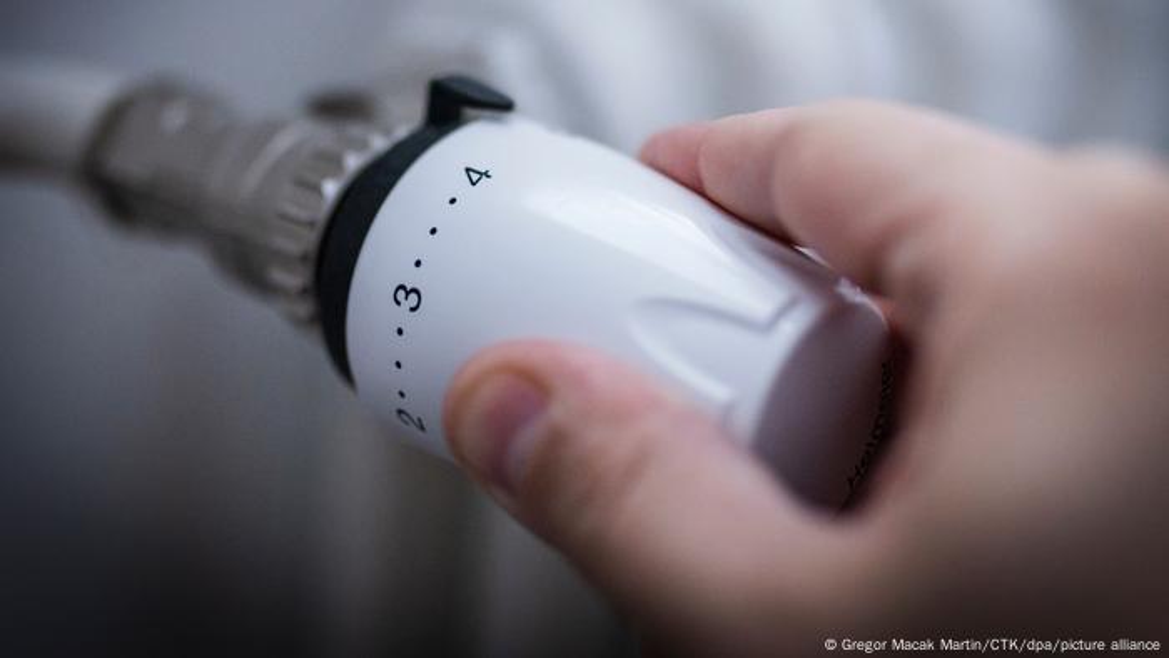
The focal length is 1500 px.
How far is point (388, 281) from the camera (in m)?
0.206
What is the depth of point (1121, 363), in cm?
15.5
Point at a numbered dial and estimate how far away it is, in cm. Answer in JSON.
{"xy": [607, 293], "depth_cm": 18.8}
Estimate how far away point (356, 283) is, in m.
0.211
